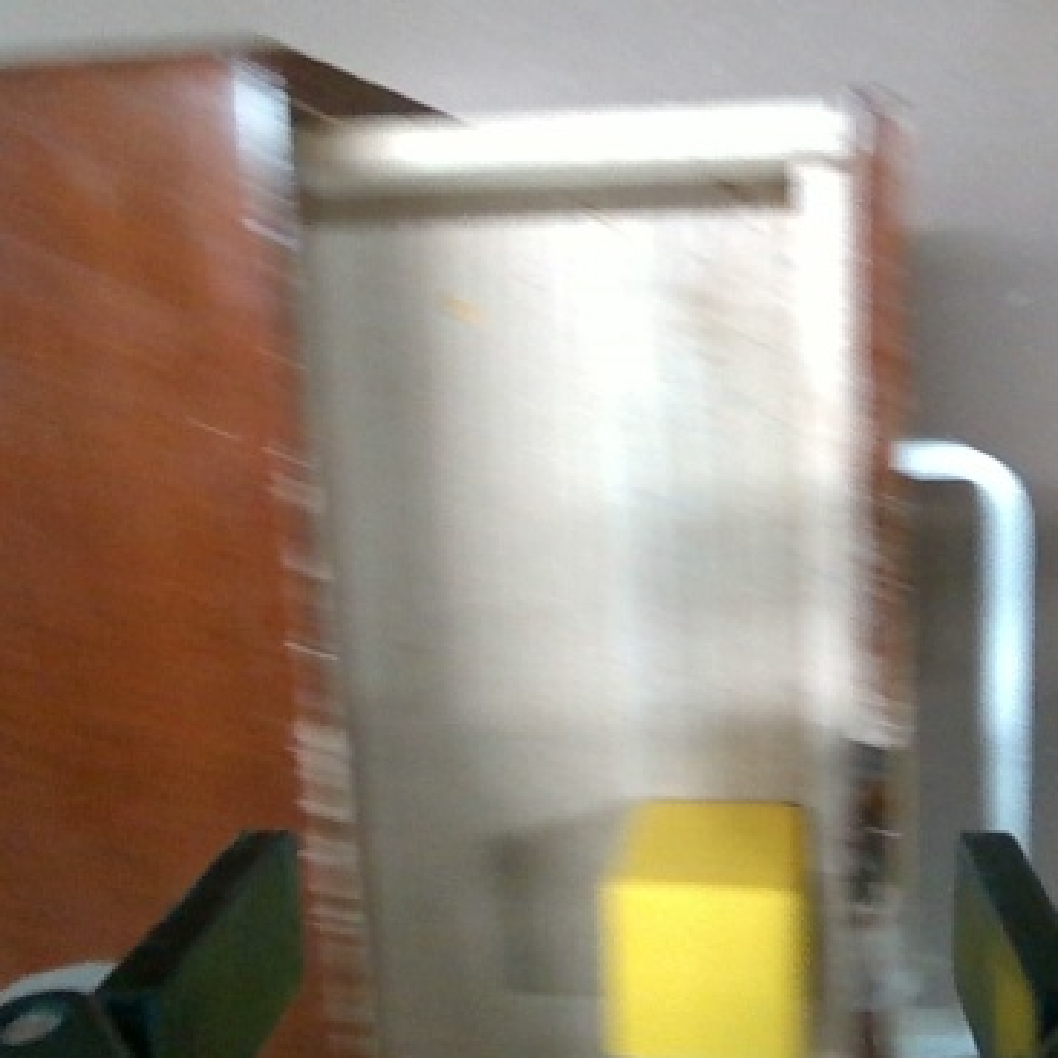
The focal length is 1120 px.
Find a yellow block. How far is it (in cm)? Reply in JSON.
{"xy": [707, 932], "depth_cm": 26.7}
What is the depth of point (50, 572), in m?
0.237
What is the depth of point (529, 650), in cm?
30.7
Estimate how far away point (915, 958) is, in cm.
44.8
